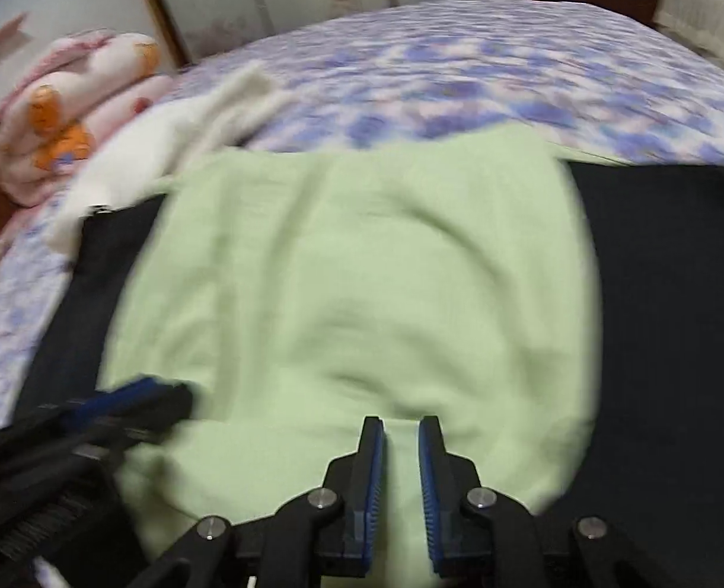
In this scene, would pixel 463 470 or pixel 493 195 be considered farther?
pixel 493 195

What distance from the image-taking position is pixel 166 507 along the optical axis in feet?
0.380

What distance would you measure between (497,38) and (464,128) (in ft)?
1.262

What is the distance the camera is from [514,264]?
14.4 cm

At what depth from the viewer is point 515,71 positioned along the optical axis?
1.089 ft

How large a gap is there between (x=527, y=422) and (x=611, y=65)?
0.490 metres

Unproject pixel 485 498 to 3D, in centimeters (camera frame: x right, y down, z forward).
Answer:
(2.7, 4.6, 6.9)

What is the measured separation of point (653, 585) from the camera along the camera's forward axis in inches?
1.30

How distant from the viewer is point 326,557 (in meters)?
0.060

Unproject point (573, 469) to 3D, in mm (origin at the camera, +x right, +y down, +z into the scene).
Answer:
(69, 57, 95)

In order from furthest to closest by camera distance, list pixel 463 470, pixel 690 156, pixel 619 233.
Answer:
pixel 690 156 > pixel 619 233 > pixel 463 470

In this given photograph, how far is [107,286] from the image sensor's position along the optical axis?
240 mm

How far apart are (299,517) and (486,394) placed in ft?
0.263

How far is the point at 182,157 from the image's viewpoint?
292 millimetres

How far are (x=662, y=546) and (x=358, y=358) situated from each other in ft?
0.446

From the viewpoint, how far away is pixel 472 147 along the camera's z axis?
20.6 centimetres

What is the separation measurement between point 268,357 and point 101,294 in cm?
19.0

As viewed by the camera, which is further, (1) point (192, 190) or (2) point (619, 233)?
(1) point (192, 190)

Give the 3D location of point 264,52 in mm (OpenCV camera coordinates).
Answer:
(-320, -750, 916)

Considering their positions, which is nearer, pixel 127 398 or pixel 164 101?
pixel 127 398

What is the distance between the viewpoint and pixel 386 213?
0.189m

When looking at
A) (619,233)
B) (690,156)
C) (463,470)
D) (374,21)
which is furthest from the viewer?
(374,21)

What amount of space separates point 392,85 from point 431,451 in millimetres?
378
